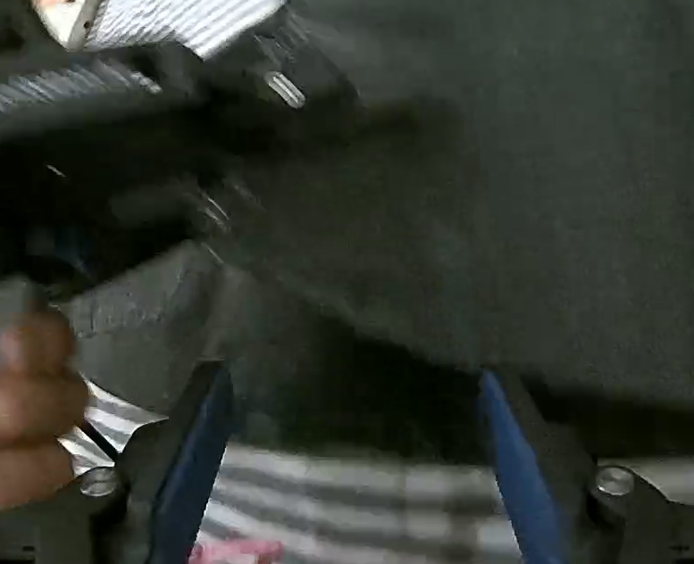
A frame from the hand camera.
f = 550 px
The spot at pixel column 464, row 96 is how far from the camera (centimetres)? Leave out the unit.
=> 18.9
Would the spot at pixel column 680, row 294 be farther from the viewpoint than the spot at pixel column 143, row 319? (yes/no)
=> no
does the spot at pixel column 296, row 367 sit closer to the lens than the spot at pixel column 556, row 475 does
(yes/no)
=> no
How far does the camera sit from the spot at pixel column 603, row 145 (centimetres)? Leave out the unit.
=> 14.8
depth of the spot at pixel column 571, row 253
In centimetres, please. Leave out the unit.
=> 15.0
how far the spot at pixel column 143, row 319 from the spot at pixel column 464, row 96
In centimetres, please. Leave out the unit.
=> 22.5
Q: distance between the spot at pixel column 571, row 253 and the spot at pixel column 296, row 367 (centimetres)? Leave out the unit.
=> 11.8
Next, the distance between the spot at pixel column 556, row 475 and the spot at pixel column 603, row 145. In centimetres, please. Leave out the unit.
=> 10.6
